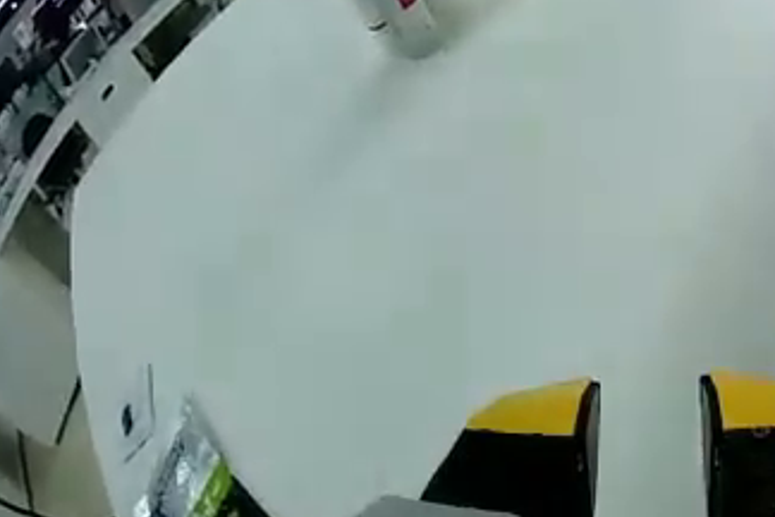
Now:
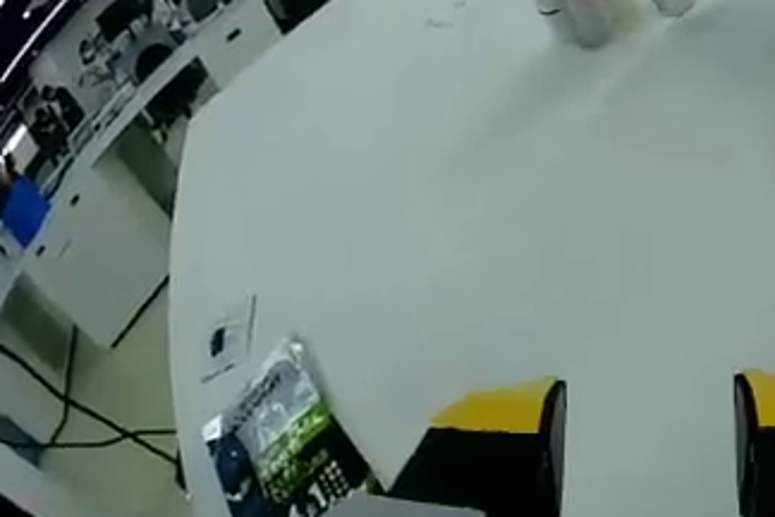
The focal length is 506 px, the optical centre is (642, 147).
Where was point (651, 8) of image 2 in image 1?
[473, 8]
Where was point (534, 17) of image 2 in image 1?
[364, 34]
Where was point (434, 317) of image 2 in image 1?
[299, 360]
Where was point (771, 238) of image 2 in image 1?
[603, 231]
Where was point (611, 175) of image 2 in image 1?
[442, 188]
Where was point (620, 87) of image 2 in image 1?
[449, 94]
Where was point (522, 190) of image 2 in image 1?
[362, 216]
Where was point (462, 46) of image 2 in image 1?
[304, 73]
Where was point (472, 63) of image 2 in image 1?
[313, 90]
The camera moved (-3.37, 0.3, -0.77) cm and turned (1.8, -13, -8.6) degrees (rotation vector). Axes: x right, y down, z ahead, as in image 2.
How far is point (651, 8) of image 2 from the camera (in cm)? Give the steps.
In image 1: (473, 8)
Lens distortion: too large to triangulate
Depth ≈ 43.5 cm
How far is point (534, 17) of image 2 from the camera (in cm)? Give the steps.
In image 1: (364, 34)
Lens distortion: too large to triangulate
Depth ≈ 48.8 cm
